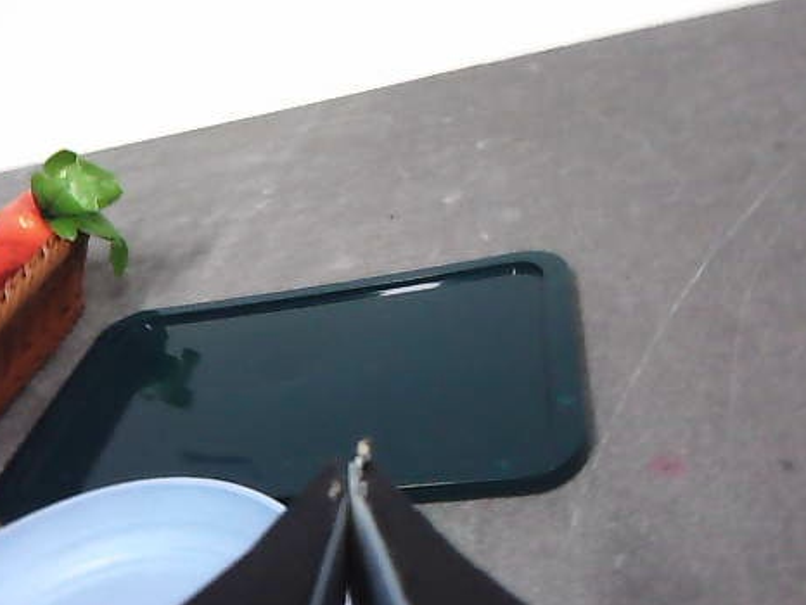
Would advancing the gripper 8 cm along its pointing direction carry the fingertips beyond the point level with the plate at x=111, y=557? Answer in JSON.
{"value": false}

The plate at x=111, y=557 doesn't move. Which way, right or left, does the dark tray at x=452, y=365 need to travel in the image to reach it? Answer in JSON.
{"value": "left"}

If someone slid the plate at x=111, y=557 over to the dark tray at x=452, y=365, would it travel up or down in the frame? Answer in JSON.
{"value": "up"}

